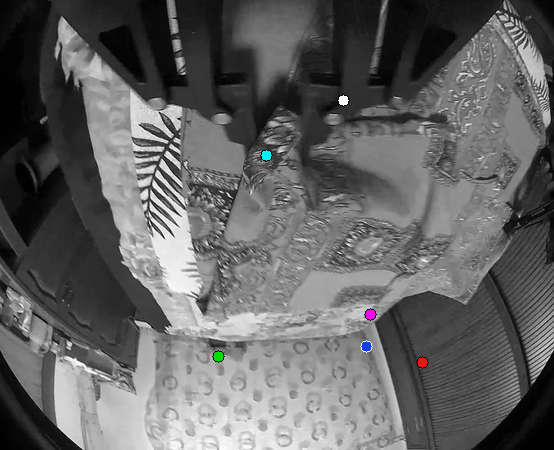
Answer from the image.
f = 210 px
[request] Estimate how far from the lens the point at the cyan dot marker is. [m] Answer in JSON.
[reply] {"value_m": 0.10}
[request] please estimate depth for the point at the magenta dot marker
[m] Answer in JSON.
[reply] {"value_m": 1.12}
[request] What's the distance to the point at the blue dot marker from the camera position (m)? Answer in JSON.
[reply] {"value_m": 1.78}
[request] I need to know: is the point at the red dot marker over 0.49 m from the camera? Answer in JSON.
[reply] {"value": true}
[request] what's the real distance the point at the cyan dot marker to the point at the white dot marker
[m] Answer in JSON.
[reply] {"value_m": 0.05}
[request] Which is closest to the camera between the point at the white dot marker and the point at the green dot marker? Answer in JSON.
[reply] {"value": "point at the white dot marker"}
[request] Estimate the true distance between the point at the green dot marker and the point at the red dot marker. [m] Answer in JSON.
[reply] {"value_m": 1.63}
